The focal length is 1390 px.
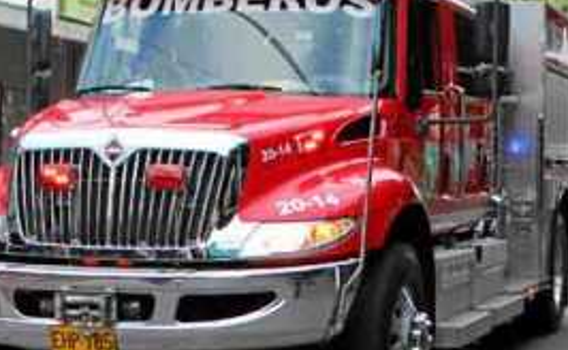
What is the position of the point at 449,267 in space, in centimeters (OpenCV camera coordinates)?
(95, 53, 797)

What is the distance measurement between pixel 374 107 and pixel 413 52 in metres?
0.67

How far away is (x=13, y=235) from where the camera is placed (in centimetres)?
687

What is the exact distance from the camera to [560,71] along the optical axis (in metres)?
11.4

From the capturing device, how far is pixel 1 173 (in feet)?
24.1

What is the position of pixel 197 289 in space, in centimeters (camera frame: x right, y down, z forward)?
(-39, 51, 631)

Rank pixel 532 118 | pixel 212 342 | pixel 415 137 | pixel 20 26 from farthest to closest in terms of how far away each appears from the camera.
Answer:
pixel 20 26 > pixel 532 118 > pixel 415 137 > pixel 212 342

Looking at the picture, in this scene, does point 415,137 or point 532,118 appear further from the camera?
point 532,118

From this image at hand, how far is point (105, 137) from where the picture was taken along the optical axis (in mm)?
6720

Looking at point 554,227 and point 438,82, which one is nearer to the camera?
point 438,82

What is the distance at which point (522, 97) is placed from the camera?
33.8 feet

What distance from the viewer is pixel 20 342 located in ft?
21.6

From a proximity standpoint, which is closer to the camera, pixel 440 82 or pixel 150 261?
pixel 150 261

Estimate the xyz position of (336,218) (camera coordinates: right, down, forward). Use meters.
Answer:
(0.24, 0.20, 6.49)

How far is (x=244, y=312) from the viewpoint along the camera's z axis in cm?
635

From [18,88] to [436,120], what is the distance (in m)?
11.0

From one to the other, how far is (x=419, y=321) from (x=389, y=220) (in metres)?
0.65

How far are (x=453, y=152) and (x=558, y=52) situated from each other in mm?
3039

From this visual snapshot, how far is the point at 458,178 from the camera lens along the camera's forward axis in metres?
8.68

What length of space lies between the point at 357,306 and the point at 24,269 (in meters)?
1.57

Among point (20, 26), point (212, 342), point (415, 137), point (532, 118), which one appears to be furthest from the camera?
point (20, 26)

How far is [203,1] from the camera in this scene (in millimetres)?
7987

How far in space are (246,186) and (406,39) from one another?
5.68 ft
